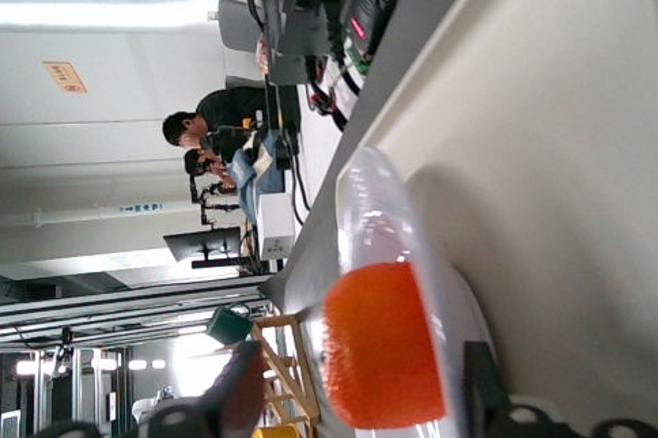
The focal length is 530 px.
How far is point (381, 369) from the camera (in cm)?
20.2
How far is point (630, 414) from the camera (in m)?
0.137
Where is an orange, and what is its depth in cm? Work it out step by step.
Pixel: (379, 365)
Opposite edges: (358, 270), (391, 427)
Size in the image = √((391 − 358)² + (427 − 270)²) = 160 px
True size ≈ 6.4 cm
Depth = focal length × true size / size in the image = 530 × 6.4 / 160 = 21.2 cm
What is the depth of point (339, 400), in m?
0.209
